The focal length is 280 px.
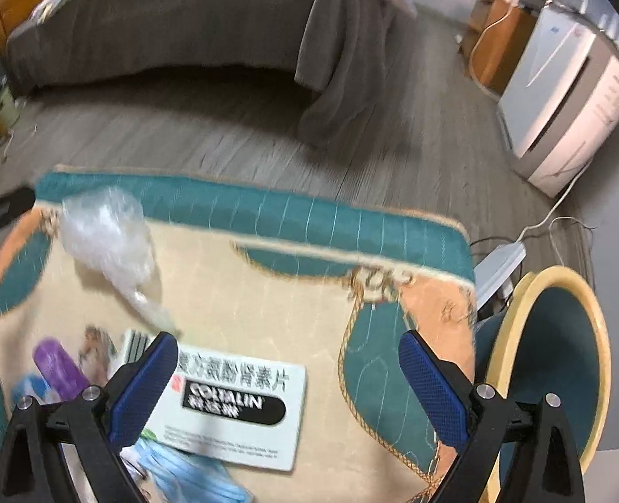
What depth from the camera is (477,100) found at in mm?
850

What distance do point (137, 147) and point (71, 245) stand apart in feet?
1.743

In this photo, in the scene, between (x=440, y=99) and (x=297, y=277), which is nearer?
(x=297, y=277)

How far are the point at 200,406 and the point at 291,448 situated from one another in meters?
0.060

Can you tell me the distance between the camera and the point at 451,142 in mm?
665

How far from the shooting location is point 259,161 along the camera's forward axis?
0.551 m

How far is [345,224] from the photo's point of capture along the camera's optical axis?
0.680ft

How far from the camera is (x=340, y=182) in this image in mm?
545

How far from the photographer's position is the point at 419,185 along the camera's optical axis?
567mm

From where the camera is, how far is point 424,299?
191 mm

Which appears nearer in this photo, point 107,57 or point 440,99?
point 107,57

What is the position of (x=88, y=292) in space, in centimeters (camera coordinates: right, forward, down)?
(-18.6, 17.6, 3.4)

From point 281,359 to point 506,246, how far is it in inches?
21.30

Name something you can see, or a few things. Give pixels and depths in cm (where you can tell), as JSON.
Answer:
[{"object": "white power strip", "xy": [500, 267], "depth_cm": 41.9}, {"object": "blue face mask", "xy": [198, 491]}, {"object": "purple tube", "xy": [59, 368]}, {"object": "white medicine box", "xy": [238, 419], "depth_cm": 13.5}]

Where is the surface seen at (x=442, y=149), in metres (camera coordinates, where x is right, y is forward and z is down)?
(0.360, 0.641, -0.272)

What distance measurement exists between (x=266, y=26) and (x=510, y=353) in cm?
61.2

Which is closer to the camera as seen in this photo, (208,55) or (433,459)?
(433,459)

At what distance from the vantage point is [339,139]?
60.5cm
